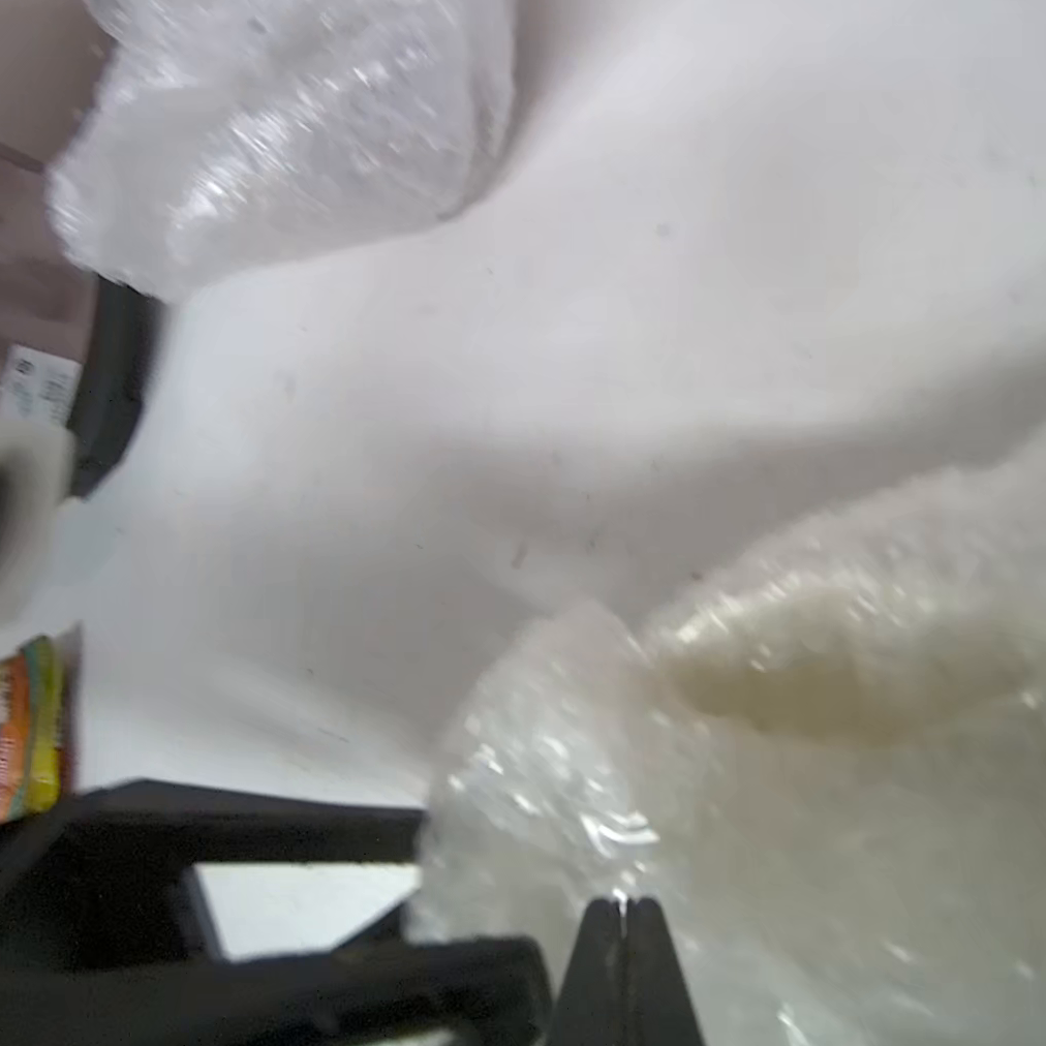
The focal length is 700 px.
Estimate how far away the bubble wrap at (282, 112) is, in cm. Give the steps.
Physical span ≈ 13.0 cm
Opposite edges: (90, 112), (508, 112)
Span in the image = 508 - 90 = 418 px
Distance = focal length * physical span / span in the image = 700 * 13.0 / 418 = 21.8 cm
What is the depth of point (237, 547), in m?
0.314
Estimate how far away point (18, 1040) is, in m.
0.082
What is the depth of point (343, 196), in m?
0.220
